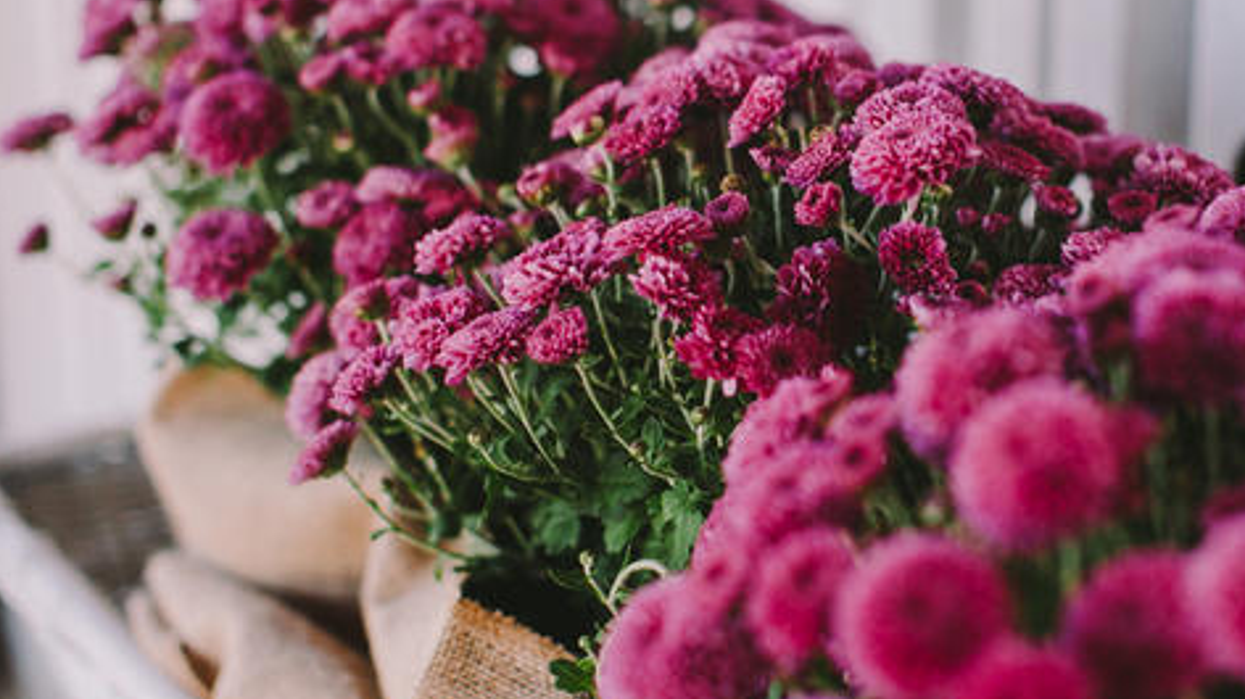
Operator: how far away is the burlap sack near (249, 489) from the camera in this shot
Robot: Somewhere near 1.164 m.
